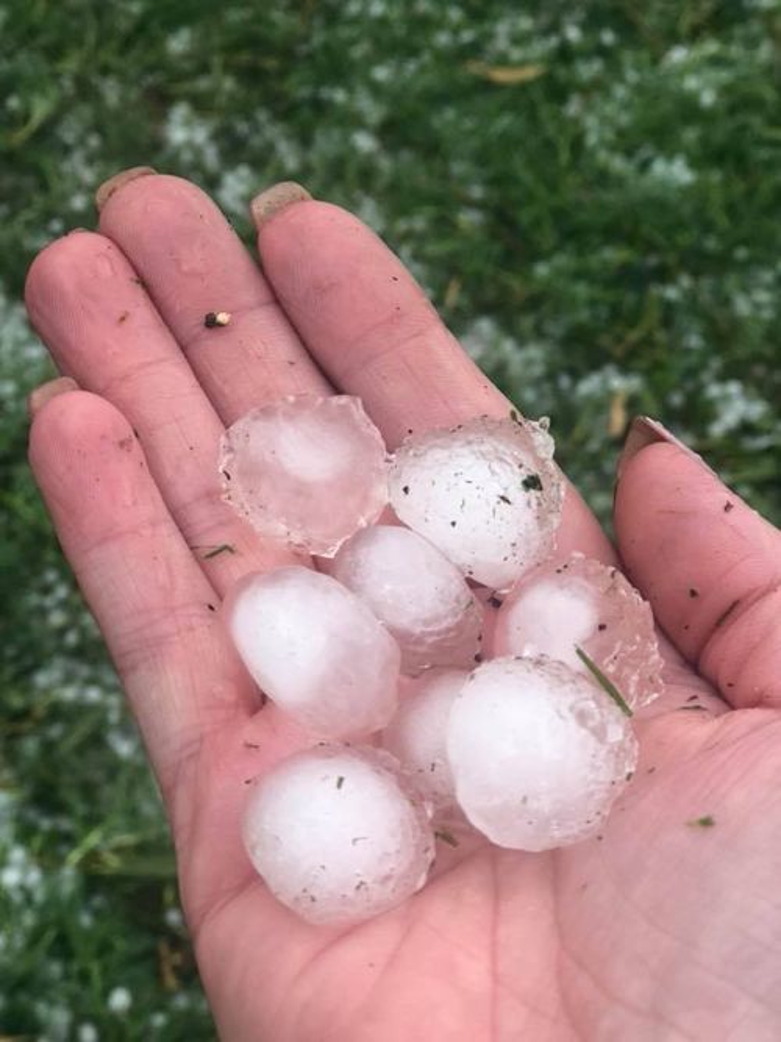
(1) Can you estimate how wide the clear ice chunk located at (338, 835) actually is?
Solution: Around 2.7 cm.
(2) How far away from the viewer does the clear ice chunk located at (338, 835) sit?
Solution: Around 30.8 cm.
